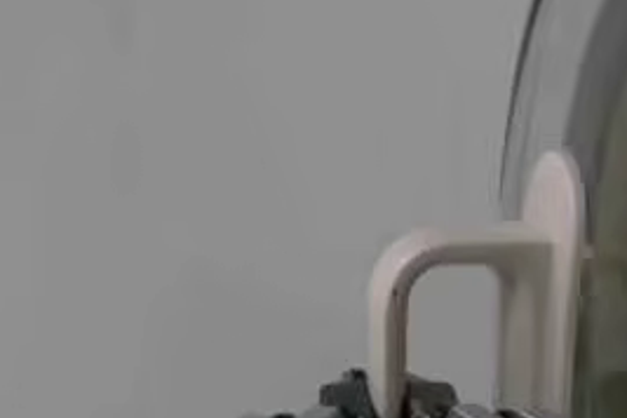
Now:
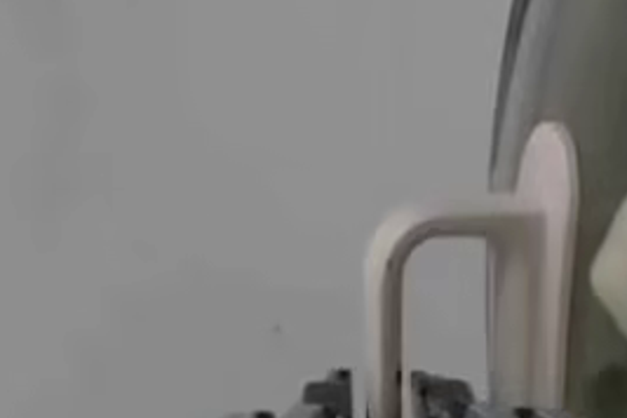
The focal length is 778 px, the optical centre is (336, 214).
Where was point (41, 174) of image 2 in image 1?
[115, 218]
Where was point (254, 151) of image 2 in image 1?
[320, 199]
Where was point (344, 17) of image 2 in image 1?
[409, 72]
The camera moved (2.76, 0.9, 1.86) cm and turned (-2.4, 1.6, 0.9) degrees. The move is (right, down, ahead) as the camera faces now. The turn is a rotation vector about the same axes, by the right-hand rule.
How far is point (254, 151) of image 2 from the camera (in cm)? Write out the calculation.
In image 1: (320, 199)
Lens distortion: small
With the camera's turn undone = (320, 199) rotated by (2.4, -1.6, -0.9) degrees = (298, 167)
Shift in x = 298 - 254 = 44 px
Pixels from centre = 298 - 336 = -38 px
Depth = (focal length * move right - pixels from centre * move ahead) / shift = (778 * 2.76 - (-38) * 1.86) / 44 = (2147.28 - (-70.68)) / 44 = 2217.96 / 44 = 50.4 cm
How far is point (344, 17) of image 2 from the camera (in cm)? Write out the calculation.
In image 1: (409, 72)
Lens distortion: small
With the camera's turn undone = (409, 72) rotated by (2.4, -1.6, -0.9) degrees = (385, 37)
Shift in x = 385 - 344 = 41 px
Pixels from centre = 385 - 336 = 49 px
Depth = (focal length * move right - pixels from centre * move ahead) / shift = (778 * 2.76 - 49 * 1.86) / 41 = (2147.28 - 91.14) / 41 = 2056.14 / 41 = 50.1 cm
